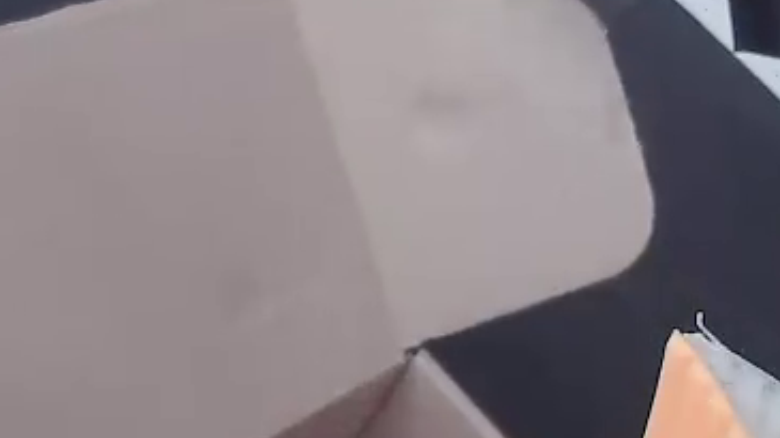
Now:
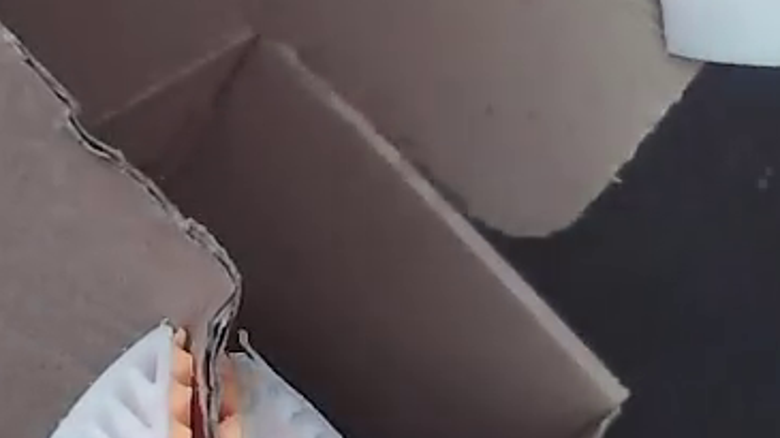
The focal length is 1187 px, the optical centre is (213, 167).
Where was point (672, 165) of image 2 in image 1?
hidden
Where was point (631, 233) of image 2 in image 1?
out of view
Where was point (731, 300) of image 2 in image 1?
out of view
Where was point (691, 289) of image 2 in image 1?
out of view
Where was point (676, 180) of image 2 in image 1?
hidden
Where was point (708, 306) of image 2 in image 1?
out of view
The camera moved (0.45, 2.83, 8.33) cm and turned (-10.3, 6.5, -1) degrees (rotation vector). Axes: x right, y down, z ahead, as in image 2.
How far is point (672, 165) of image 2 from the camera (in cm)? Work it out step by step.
Same point in image 1: hidden, so can't triangulate
Depth ≈ 45.1 cm
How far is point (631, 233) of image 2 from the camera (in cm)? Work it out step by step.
Same point in image 1: out of view, so can't triangulate
Depth ≈ 41.9 cm
